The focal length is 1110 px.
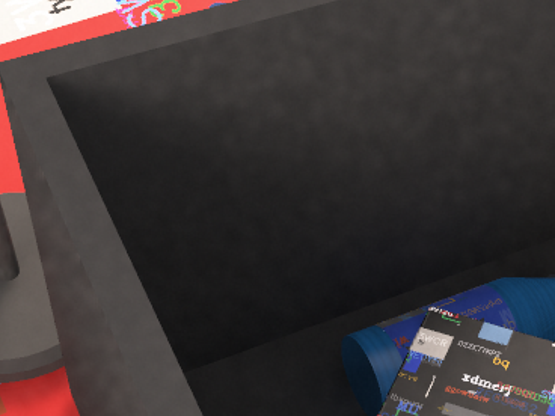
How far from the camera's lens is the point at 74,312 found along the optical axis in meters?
0.403

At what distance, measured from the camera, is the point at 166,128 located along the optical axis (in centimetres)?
42.5

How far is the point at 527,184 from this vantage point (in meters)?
0.568

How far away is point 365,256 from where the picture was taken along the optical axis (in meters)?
0.553

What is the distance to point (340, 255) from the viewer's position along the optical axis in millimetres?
542

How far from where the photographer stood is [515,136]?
0.531 metres

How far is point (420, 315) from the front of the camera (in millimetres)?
536
